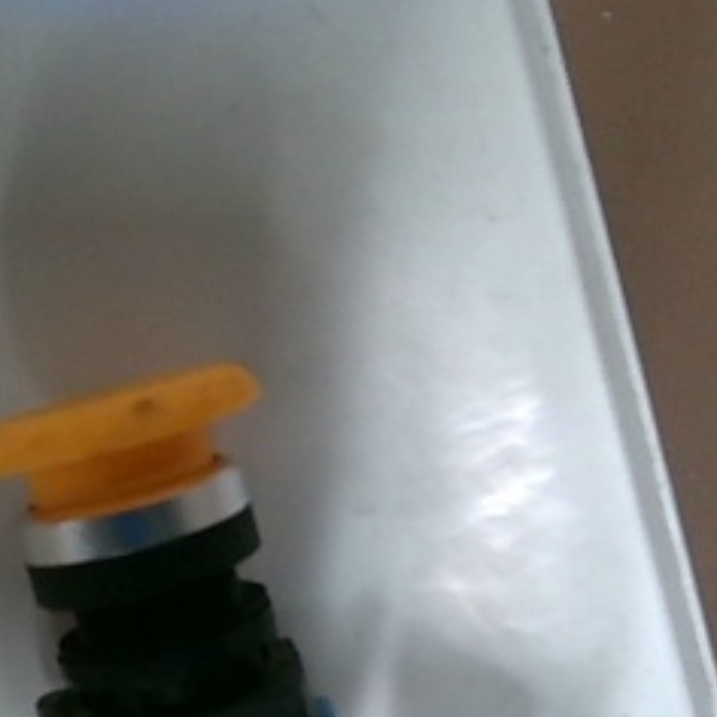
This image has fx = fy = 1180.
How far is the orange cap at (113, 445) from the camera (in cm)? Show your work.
Physical size ~ 1.4 cm
Opposite edges: (99, 392), (131, 506)
Size in the image = sqrt((131 - 99)**2 + (506 - 392)**2) = 118 px
Distance = focal length * physical size / size in the image = 1180 * 1.4 / 118 = 14.0 cm
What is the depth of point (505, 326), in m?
0.169
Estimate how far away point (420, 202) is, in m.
0.167
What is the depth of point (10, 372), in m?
0.170
